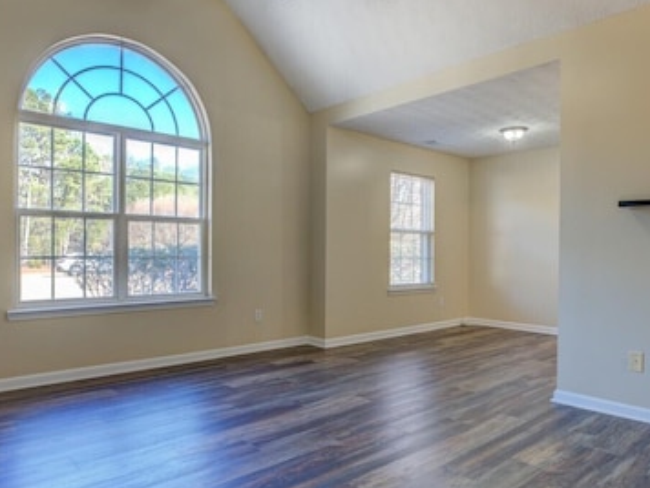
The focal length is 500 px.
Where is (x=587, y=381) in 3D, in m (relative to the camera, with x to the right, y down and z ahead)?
(1.78, 0.93, 3.25)

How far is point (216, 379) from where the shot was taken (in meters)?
4.16

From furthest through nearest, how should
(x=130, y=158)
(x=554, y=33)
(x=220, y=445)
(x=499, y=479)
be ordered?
(x=130, y=158) → (x=554, y=33) → (x=220, y=445) → (x=499, y=479)

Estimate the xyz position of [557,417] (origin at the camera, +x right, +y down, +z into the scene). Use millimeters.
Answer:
(1503, 1112, 3096)

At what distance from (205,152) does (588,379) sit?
12.6 ft

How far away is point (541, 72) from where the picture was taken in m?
3.62

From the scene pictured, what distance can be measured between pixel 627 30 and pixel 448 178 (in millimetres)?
3855

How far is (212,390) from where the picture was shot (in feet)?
12.6

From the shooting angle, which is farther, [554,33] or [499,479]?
[554,33]

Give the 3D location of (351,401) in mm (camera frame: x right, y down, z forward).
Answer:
(203, 1113, 3526)

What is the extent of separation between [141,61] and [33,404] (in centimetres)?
294

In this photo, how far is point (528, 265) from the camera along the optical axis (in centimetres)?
643

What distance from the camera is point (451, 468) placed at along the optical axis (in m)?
2.42

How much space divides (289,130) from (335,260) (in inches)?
59.7

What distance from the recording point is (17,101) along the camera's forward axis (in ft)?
12.9

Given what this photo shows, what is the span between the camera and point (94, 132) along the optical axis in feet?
14.2

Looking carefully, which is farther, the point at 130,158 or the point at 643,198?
the point at 130,158

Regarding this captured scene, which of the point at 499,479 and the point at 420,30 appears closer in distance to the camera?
the point at 499,479

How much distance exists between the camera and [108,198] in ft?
14.5

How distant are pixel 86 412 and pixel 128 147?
227 cm

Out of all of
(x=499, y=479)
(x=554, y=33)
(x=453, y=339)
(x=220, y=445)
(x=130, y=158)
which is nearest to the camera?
(x=499, y=479)

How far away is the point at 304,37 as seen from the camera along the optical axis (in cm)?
475

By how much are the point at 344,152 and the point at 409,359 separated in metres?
2.38
